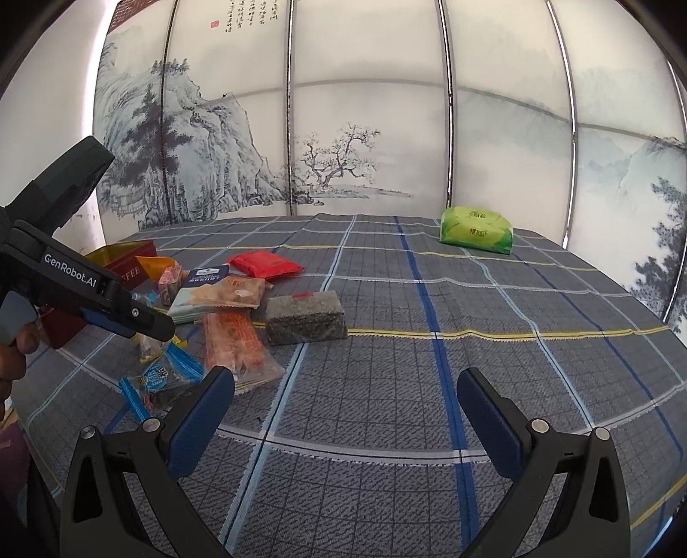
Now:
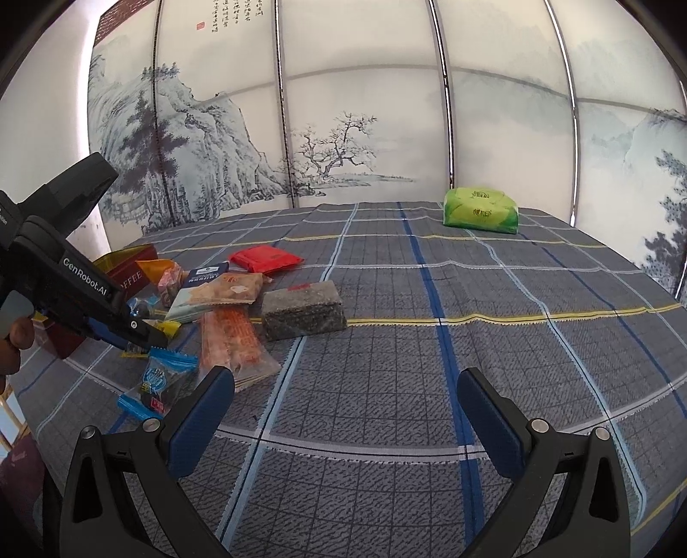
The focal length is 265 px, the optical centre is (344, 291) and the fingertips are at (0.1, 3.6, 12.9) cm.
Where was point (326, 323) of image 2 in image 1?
[328, 332]
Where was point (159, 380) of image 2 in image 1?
[160, 378]
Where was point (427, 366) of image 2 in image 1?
[424, 376]
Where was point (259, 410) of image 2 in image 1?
[264, 413]
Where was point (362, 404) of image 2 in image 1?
[363, 409]
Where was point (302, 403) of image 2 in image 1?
[306, 407]
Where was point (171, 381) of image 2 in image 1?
[172, 380]
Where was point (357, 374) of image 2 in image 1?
[358, 381]
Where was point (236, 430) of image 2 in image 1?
[241, 431]
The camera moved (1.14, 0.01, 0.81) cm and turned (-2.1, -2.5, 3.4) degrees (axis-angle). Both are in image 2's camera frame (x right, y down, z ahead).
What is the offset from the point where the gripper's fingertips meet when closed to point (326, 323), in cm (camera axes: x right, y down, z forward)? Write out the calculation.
Same point in image 1: (328, 332)
Lens distortion: small
With the camera's turn undone = (328, 332) rotated by (2.1, 2.5, -3.4) degrees = (342, 323)
Parallax in x = 342 - 326 = 16 px
Pixels from centre = 342 - 344 = -2 px
Depth = (focal length * move right - pixels from centre * move ahead) / parallax = (265 * 1.14 - (-2) * 0.81) / 16 = (302.1 - (-1.62)) / 16 = 303.72 / 16 = 19.0 cm
Right of the camera = (x - centre x) * depth / focal length = (326 - 344) * 19.0 / 265 = -1.3 cm
Down from the camera = (y - centre y) * depth / focal length = (323 - 291) * 19.0 / 265 = 2.3 cm
From the fingertips = (right, down, depth) - fingertips = (-1.3, 2.3, 19.0) - (0.1, 3.6, 12.9) = (-1.4, -1.3, 6.1) cm
Would the fingertips close on that exact spot? no
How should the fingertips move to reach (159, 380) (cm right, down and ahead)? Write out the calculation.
Same point in image 1: (160, 378)
Lens distortion: too large to triangulate
Estimated depth: about 12.9 cm
Right of the camera: about -11.6 cm
Down from the camera: about 5.6 cm
From the fingertips = (right, down, depth) - fingertips = (-11.6, 5.6, 12.9) - (0.1, 3.6, 12.9) = (-11.7, 2.0, 0.0) cm
Would the fingertips close on that exact spot? no
